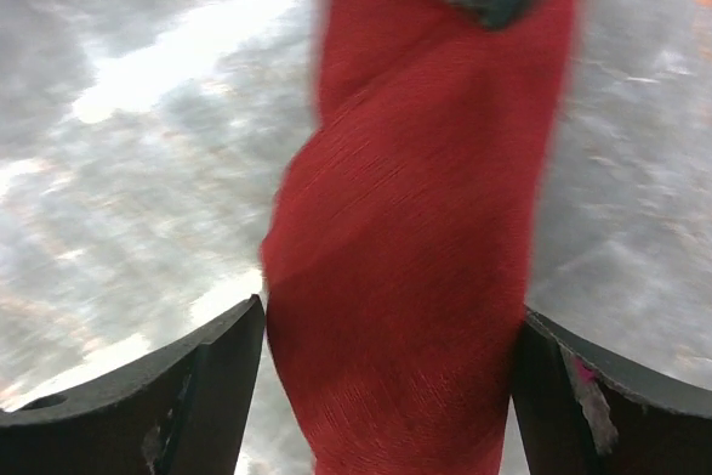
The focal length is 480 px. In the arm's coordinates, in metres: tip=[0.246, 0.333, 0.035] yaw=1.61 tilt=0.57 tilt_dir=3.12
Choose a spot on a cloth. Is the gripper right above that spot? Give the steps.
Cloth: pixel (397, 243)
Where the gripper would land: (379, 310)
Offset right in the picture ≈ 0.004 m
Offset up in the picture ≈ 0.028 m
Picture right, in the arm's axes = (cos(yaw), sin(yaw)) = (cos(1.61), sin(1.61)) = (-0.039, 0.999)
Picture up, in the arm's axes = (-sin(yaw), cos(yaw)) = (-0.999, -0.039)
Move = offset right * picture right + offset up * picture up = 0.004 * (-0.039, 0.999) + 0.028 * (-0.999, -0.039) = (-0.028, 0.003) m
Goal = tip + move = (0.246, 0.333) + (-0.028, 0.003) = (0.218, 0.336) m
Length of the move = sqrt((-0.028)^2 + 0.003^2) = 0.028 m
Lined up (within 0.02 m)? 0.028 >= 0.02, so no
